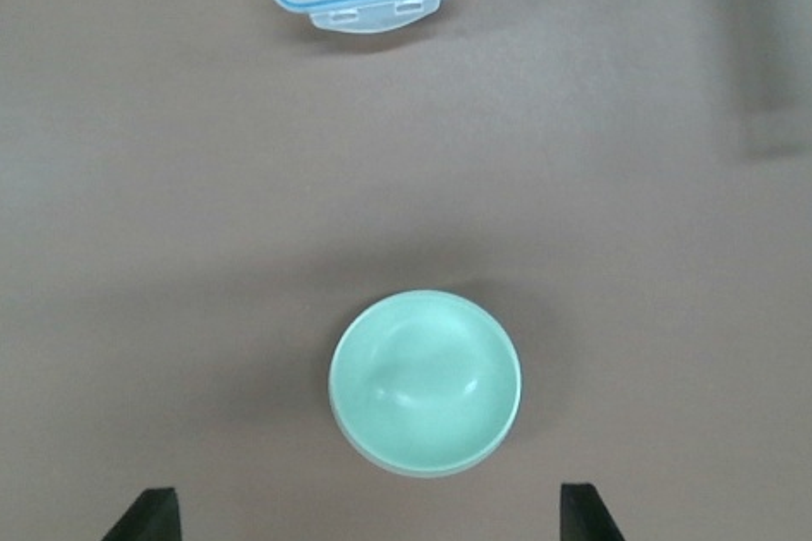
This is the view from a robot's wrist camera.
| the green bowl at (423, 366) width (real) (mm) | 138 |
